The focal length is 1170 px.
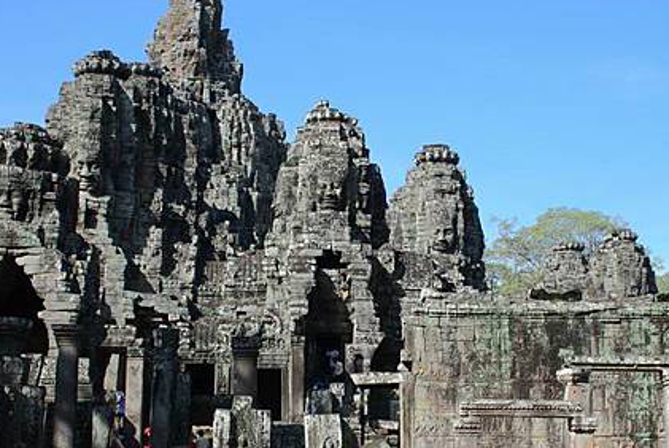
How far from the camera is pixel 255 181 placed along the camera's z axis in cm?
6264

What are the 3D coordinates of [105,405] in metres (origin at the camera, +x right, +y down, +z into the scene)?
(-4.08, 3.25, 20.96)

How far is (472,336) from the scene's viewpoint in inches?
677

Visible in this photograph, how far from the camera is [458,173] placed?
42.2 metres

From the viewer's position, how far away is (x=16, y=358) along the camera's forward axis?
738 inches

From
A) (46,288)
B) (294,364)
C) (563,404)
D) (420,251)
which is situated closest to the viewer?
(563,404)

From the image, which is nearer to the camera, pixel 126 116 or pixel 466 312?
pixel 466 312

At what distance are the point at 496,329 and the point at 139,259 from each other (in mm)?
28313

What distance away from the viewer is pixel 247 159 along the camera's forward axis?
205ft

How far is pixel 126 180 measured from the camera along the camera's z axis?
48.0 m

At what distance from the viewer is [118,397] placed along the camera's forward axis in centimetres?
2317

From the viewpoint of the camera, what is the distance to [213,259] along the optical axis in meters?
44.4

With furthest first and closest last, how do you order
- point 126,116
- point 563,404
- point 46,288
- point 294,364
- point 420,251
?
point 126,116 → point 420,251 → point 294,364 → point 46,288 → point 563,404

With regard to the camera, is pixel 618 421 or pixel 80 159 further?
pixel 80 159

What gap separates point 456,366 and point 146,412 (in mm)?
8886

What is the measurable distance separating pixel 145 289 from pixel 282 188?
18.1 feet

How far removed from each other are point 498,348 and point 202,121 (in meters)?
44.6

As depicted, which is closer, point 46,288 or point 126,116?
point 46,288

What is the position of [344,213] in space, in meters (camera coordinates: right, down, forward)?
(0.26, -0.28, 32.04)

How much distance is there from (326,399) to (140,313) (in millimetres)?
7113

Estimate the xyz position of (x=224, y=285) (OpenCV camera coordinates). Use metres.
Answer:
(-3.26, 1.82, 34.94)

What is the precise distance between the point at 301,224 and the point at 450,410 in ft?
52.1

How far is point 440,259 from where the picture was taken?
3776 cm
